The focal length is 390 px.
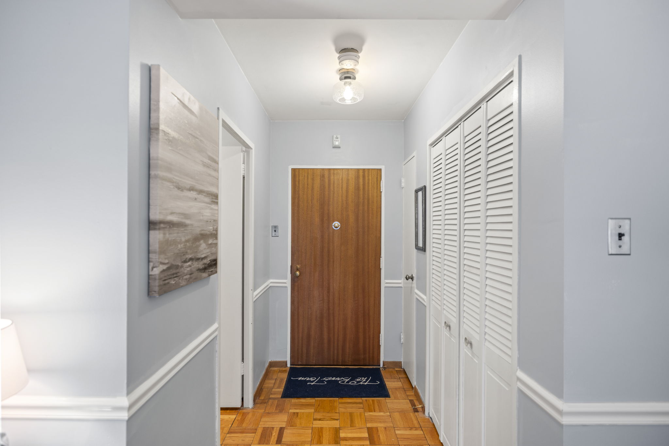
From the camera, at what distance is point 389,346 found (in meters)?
3.72

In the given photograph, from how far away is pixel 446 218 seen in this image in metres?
2.31

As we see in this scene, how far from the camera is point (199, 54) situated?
1.71m

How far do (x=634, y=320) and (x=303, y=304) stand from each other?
9.44 feet

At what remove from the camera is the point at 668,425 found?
1.14 meters

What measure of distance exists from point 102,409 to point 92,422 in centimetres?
5

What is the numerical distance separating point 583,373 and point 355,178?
2.76m

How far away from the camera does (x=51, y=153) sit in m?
1.13

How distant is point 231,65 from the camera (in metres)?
2.25

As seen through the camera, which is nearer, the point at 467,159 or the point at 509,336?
the point at 509,336

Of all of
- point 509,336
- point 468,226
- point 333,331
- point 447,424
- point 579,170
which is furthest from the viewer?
point 333,331

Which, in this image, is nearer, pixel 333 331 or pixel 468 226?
pixel 468 226

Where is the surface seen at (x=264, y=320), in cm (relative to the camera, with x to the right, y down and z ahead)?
(-62, 87, 343)

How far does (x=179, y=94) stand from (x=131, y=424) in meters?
1.08

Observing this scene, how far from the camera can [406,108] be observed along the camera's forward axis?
3.33 metres

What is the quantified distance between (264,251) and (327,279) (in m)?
0.69

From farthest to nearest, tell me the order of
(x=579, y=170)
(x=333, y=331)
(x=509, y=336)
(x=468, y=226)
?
1. (x=333, y=331)
2. (x=468, y=226)
3. (x=509, y=336)
4. (x=579, y=170)

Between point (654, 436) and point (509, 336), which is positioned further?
point (509, 336)

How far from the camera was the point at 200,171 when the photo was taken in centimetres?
160

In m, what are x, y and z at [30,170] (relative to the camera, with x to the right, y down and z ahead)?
(-0.89, -0.15, 1.14)

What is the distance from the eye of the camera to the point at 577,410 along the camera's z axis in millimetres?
1120

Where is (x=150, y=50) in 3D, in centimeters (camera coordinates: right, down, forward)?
(-60, -56, 125)

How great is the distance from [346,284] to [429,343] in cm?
119
